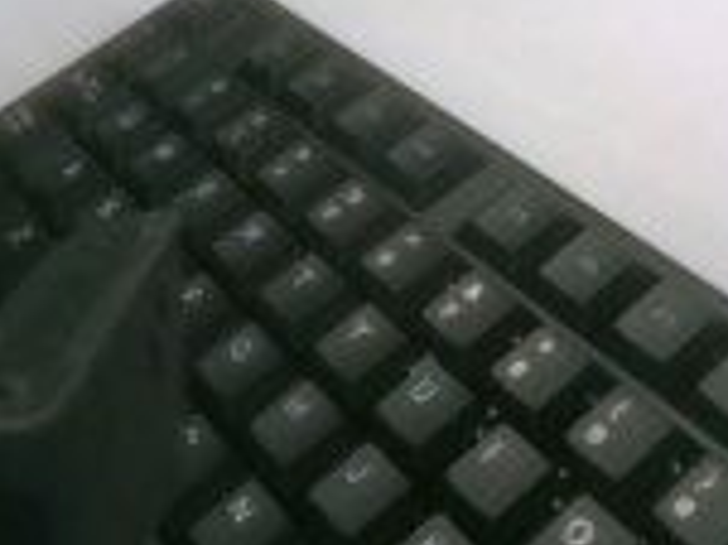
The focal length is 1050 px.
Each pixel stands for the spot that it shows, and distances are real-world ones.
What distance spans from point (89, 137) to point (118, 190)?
0.03 meters

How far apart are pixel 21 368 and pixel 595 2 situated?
0.24m

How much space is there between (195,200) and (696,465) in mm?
121

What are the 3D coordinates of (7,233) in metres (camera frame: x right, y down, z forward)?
(-0.082, -0.009, 0.242)

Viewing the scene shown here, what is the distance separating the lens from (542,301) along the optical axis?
0.653ft

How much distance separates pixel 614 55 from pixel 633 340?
0.11 metres

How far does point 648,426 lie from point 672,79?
116 mm

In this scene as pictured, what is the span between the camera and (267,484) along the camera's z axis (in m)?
0.19

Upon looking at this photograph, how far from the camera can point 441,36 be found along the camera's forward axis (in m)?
0.29

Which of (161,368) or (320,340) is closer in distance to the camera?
(161,368)

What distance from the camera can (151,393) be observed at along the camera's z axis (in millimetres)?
88

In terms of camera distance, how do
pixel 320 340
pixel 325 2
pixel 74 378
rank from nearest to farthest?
pixel 74 378, pixel 320 340, pixel 325 2

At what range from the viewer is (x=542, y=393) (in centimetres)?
18.3

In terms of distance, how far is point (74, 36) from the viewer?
0.32 m

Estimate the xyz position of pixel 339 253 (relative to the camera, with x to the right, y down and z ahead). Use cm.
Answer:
(-0.5, -0.4, 21.5)

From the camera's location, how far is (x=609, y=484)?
0.561 feet

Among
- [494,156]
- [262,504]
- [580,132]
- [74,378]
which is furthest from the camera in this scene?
[580,132]

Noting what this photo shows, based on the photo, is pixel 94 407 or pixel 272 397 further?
pixel 272 397

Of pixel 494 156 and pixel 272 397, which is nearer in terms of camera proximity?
pixel 272 397

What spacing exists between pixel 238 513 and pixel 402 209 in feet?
0.24

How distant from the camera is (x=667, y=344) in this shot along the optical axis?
18.3 centimetres

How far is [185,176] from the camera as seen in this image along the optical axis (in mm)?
240

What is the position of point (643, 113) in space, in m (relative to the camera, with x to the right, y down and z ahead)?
(0.068, -0.039, 0.253)
